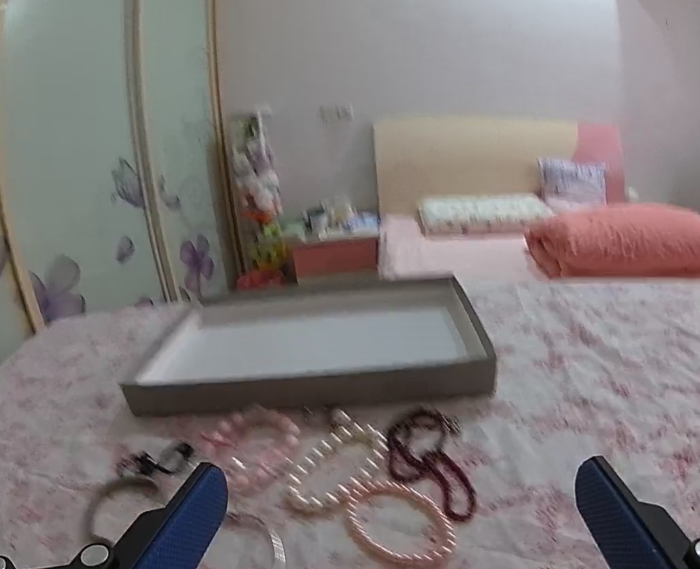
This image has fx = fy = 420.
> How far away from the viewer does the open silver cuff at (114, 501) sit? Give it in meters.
approximately 0.238 m
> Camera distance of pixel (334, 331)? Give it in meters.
approximately 0.454 m
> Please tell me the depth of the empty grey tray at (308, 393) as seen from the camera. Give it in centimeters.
approximately 31.6 cm
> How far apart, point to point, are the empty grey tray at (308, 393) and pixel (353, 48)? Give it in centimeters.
approximately 231.3 cm
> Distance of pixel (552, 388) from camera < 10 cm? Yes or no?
no
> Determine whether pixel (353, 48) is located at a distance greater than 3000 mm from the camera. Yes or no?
no
